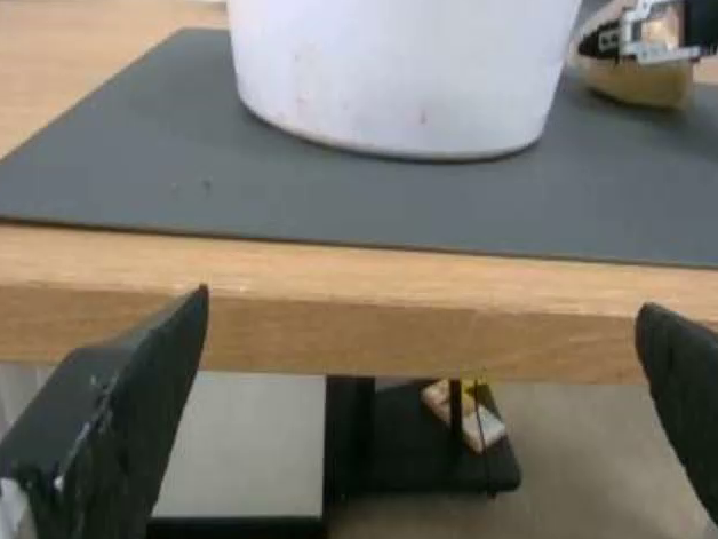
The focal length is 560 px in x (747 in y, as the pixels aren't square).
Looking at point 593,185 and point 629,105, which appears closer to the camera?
point 593,185

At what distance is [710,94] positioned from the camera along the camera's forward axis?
1.870 ft

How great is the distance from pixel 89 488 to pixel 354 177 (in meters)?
0.209

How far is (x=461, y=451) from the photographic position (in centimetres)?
124.9

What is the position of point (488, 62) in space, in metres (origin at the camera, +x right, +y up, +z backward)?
(0.066, 0.078, -0.286)

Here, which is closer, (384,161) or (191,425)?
(384,161)

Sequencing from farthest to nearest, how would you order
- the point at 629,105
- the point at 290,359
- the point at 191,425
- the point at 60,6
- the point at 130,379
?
the point at 191,425, the point at 60,6, the point at 629,105, the point at 290,359, the point at 130,379

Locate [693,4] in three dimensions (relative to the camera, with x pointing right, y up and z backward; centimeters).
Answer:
(24.1, 14.3, -40.2)

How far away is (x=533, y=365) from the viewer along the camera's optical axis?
0.208 metres

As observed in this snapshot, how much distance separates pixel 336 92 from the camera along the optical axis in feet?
0.936

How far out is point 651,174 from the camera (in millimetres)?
337

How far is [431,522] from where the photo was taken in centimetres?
117.7

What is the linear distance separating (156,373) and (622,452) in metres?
1.518

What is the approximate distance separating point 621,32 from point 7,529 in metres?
0.465

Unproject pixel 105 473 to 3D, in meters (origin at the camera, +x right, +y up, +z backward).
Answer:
(-0.040, -0.024, -0.087)

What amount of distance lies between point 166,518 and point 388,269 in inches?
40.50

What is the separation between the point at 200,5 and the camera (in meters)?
0.740

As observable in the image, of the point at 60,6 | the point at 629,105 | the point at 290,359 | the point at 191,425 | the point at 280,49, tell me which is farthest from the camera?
the point at 191,425

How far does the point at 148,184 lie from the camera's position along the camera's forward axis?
25.3cm

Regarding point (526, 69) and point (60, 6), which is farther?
point (60, 6)

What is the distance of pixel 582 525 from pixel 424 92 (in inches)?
44.95

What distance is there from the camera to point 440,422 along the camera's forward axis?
1.314 metres

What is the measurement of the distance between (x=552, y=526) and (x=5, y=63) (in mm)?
1166
